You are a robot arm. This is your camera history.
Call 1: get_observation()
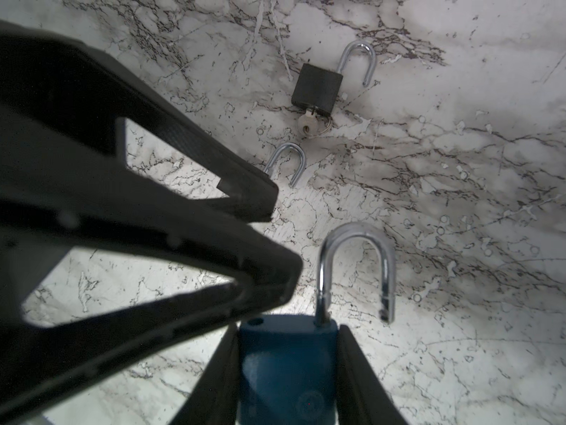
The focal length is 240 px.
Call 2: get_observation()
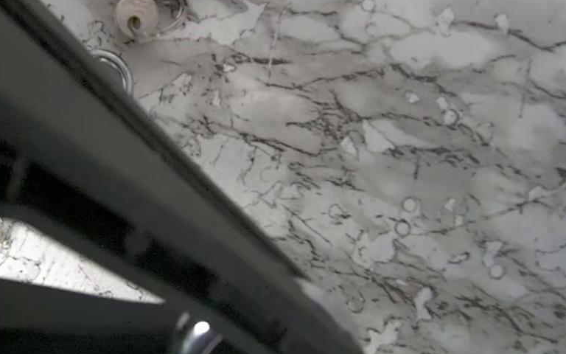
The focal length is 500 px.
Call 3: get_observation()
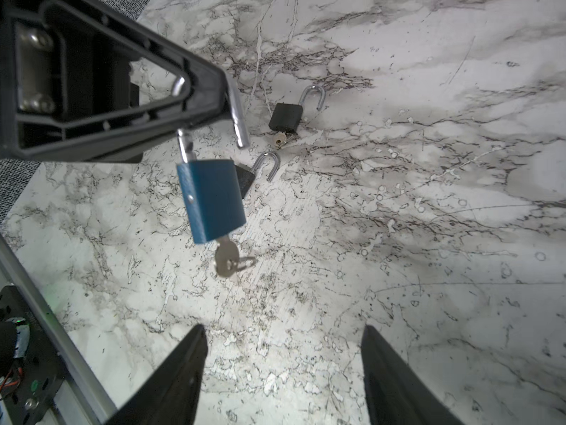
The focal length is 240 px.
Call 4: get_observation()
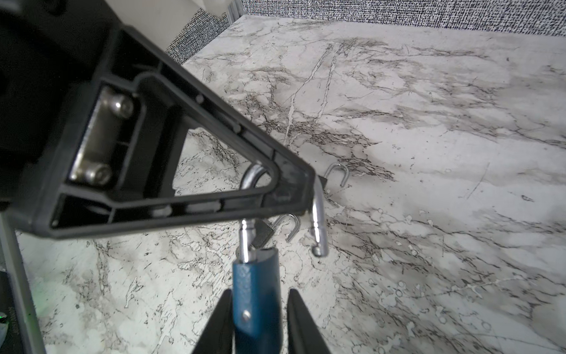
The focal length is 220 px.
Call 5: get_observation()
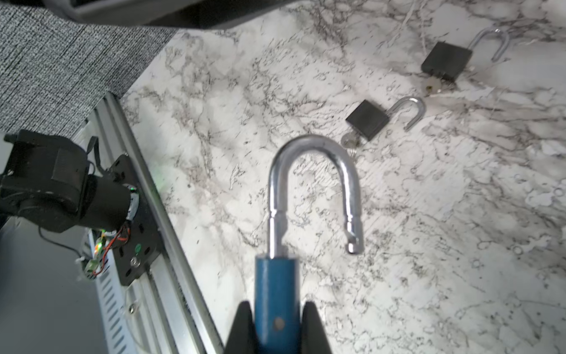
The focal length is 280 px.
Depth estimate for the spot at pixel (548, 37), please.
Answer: 22.6 centimetres
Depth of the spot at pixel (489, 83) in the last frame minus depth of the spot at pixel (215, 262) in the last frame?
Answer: -7.7 centimetres
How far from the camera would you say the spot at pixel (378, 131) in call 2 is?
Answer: 20.3 centimetres
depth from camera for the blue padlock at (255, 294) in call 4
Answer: 7.7 centimetres
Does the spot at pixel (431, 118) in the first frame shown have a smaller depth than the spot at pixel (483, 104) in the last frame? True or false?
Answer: true
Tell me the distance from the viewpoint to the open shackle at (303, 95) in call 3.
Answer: 26.3 centimetres
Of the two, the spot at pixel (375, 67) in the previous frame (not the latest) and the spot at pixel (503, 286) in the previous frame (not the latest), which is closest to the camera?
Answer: the spot at pixel (503, 286) in the previous frame (not the latest)
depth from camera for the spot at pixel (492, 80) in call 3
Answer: 20.0 centimetres
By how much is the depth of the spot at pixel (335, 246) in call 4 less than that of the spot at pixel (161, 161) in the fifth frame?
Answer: 18.0 centimetres
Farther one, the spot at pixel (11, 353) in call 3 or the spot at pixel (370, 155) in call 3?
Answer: the spot at pixel (11, 353) in call 3
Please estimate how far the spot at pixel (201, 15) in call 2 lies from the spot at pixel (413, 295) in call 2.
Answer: 12.2 centimetres
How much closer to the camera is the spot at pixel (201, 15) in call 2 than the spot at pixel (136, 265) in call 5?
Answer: 16.1 centimetres
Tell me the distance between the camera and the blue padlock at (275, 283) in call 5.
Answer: 7.9 centimetres
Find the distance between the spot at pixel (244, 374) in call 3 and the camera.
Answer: 20.6 centimetres
